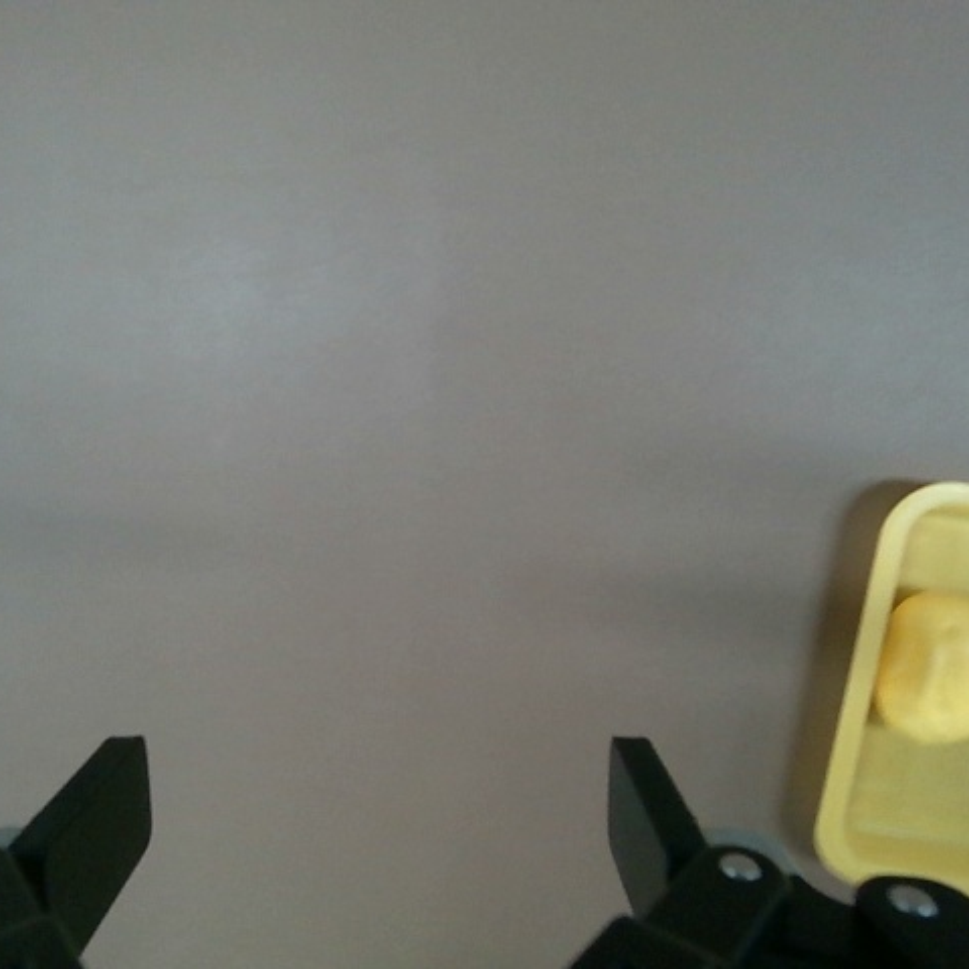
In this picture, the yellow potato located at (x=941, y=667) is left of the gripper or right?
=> right
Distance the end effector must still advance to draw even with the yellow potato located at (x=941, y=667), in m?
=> roughly 0.287 metres
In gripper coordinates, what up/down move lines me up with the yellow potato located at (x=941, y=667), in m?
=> 0.066 metres down
